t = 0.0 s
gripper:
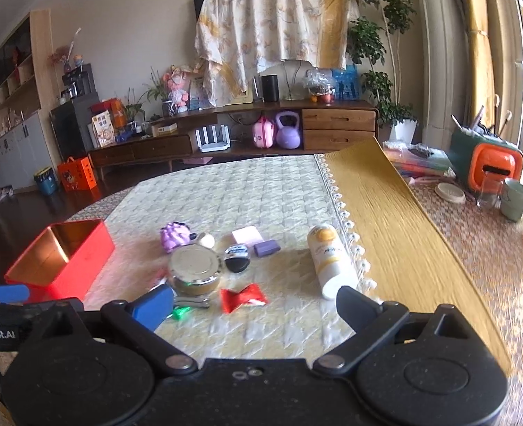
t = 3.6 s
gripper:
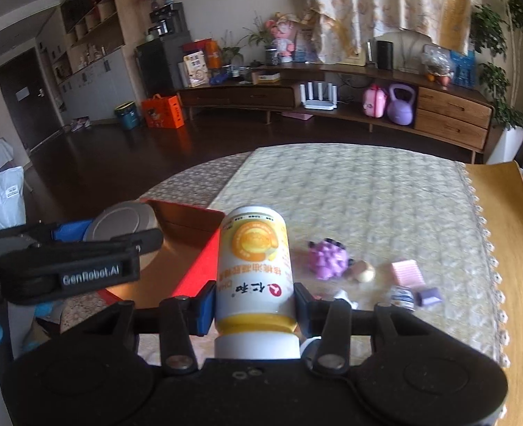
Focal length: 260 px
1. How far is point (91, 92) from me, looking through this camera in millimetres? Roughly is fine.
around 2845 mm
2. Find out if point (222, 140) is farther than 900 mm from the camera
yes
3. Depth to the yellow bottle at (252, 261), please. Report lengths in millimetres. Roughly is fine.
around 122 mm
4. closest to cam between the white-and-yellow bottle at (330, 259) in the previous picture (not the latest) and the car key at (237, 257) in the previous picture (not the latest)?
the white-and-yellow bottle
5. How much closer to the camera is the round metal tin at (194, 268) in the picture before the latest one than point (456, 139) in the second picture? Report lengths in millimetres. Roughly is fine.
898 mm
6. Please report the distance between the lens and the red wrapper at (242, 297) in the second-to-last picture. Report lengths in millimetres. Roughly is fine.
around 294 mm
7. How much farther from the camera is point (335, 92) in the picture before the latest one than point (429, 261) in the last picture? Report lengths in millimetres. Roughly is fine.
1355 mm
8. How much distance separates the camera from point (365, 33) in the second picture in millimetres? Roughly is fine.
around 1305 mm
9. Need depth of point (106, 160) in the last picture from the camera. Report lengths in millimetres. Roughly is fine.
around 2068 mm
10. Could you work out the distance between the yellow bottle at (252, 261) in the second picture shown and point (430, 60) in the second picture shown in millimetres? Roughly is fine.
around 1754 mm
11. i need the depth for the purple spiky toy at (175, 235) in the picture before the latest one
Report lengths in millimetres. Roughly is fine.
around 388 mm
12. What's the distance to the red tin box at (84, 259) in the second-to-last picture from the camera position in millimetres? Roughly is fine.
around 346 mm
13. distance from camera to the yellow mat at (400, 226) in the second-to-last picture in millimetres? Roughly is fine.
around 411 mm
